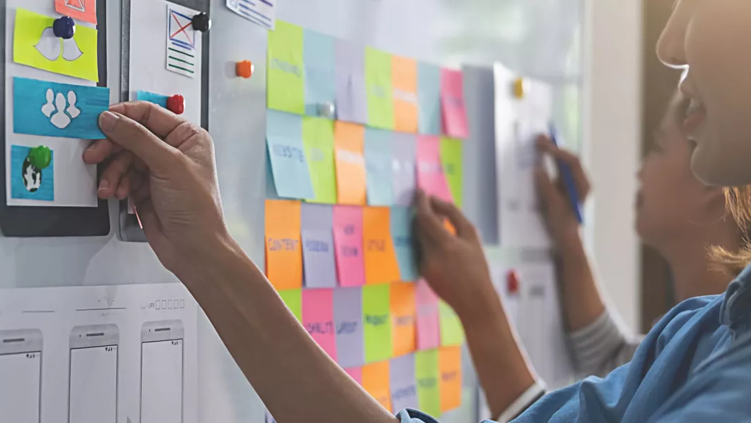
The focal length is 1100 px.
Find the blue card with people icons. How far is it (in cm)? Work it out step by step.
Location: (58, 109)
Edges: (13, 104), (109, 109)
Span in the image = sqrt((109 - 13)^2 + (109 - 104)^2) = 96 px
True span: about 6.8 cm
Distance from the camera = focal length * true span / span in the image = 1100 * 6.8 / 96 = 77.9 cm
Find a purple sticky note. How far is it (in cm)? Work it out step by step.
Location: (318, 245)
Edges: (314, 204), (321, 286)
Span in the image = sqrt((321 - 314)^2 + (286 - 204)^2) = 82 px
True span: about 7.5 cm
Distance from the camera = focal length * true span / span in the image = 1100 * 7.5 / 82 = 100.6 cm
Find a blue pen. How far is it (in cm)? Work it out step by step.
Location: (567, 178)
Edges: (549, 124), (581, 223)
Span in the image = sqrt((581 - 549)^2 + (223 - 124)^2) = 104 px
True span: about 12.9 cm
Distance from the camera = focal length * true span / span in the image = 1100 * 12.9 / 104 = 136.4 cm
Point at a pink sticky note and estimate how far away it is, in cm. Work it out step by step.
Location: (348, 245)
Edges: (345, 205), (352, 286)
Span in the image = sqrt((352 - 345)^2 + (286 - 205)^2) = 81 px
True span: about 7.6 cm
Distance from the camera = focal length * true span / span in the image = 1100 * 7.6 / 81 = 103.2 cm
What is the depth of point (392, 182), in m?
1.10
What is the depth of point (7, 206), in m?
0.77
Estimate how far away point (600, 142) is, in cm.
170.6
